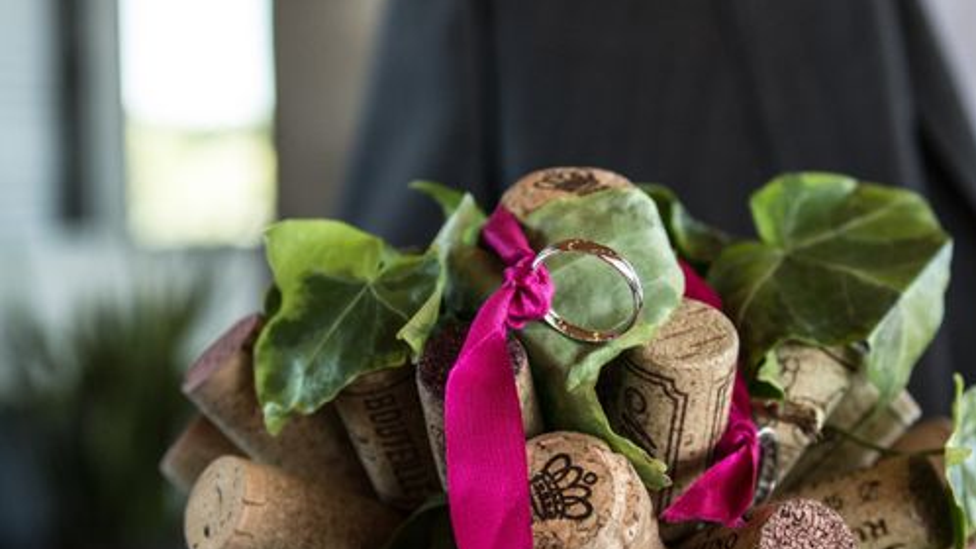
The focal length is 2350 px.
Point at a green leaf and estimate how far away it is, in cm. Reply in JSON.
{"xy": [585, 304], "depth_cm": 43.6}
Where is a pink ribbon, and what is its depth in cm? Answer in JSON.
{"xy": [492, 422], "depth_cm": 42.1}
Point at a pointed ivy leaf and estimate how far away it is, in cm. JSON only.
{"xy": [975, 493], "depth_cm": 48.3}
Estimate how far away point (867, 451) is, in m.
0.488
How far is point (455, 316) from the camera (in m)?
0.450
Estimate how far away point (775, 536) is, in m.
0.429
